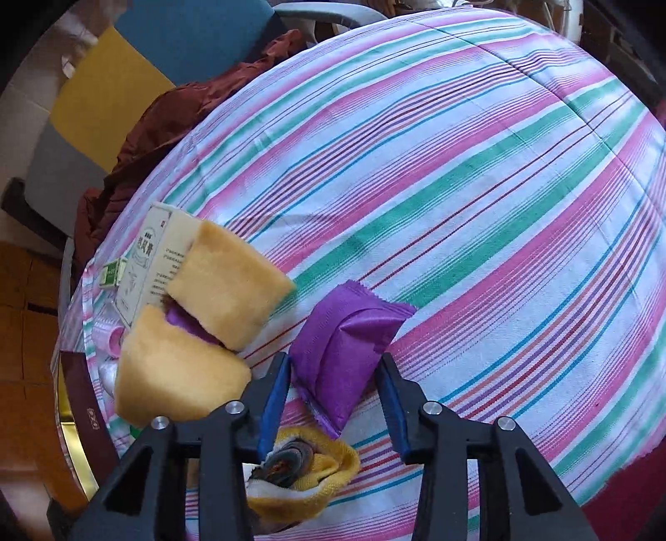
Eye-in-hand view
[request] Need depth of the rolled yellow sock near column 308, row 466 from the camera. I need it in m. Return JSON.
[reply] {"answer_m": 0.102}
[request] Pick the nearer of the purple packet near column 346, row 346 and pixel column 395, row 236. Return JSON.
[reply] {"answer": "purple packet near column 346, row 346"}
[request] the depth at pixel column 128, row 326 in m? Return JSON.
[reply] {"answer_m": 0.142}
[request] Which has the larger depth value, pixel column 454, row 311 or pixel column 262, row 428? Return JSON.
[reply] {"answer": "pixel column 454, row 311"}
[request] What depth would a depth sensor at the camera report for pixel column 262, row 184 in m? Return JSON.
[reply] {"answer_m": 0.182}
